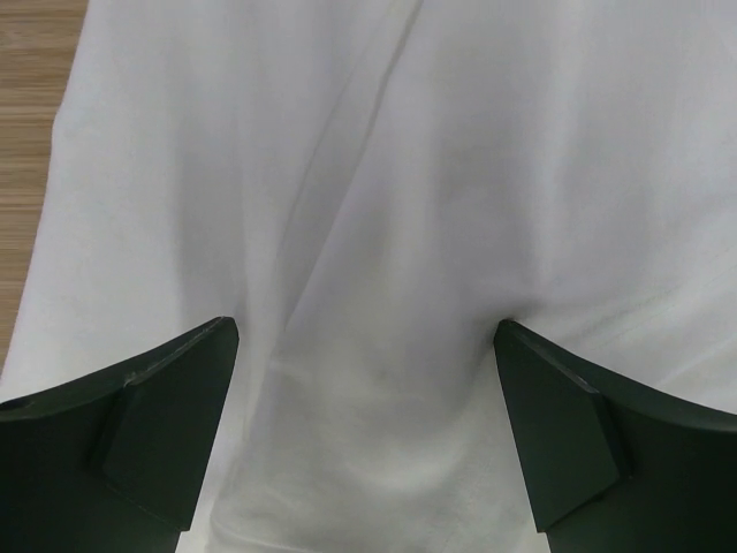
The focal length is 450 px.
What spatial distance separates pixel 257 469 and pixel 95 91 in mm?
140

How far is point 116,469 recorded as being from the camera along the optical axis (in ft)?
0.269

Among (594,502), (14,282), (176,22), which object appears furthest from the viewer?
(14,282)

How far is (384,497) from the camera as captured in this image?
0.517ft

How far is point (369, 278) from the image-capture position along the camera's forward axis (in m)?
0.147

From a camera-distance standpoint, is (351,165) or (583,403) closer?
(583,403)

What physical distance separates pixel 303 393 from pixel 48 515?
0.295ft

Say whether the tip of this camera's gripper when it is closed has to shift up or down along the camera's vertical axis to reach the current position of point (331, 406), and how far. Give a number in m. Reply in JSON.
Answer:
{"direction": "down", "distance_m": 0.026}

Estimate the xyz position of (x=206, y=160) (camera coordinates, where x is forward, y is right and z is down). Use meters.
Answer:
(0.150, -0.054, -0.038)

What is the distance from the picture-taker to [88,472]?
74 millimetres

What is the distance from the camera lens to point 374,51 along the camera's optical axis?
0.455 ft

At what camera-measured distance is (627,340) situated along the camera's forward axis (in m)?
0.147

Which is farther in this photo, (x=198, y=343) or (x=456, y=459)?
(x=456, y=459)

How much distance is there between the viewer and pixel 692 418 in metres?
0.070

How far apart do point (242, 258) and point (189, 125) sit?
0.047 meters

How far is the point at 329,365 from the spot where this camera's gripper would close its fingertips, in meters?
0.016

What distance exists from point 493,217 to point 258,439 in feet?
0.363

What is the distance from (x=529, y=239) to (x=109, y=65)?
5.80 inches

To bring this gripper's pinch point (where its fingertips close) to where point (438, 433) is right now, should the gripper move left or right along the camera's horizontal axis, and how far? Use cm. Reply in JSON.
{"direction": "right", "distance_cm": 2.6}

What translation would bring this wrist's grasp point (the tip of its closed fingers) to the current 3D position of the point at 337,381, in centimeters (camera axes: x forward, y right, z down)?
(0.3, -0.8, 1.8)

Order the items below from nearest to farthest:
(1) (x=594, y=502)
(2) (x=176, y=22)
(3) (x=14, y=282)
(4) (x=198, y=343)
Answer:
1. (1) (x=594, y=502)
2. (4) (x=198, y=343)
3. (2) (x=176, y=22)
4. (3) (x=14, y=282)

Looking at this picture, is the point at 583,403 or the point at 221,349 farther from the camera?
the point at 221,349

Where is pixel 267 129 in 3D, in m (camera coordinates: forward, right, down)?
(0.146, -0.033, -0.048)

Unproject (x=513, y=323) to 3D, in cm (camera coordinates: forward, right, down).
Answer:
(14.0, 4.4, 1.5)

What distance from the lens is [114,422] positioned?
8.1 cm

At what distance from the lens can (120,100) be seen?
148mm

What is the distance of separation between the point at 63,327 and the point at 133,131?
76mm
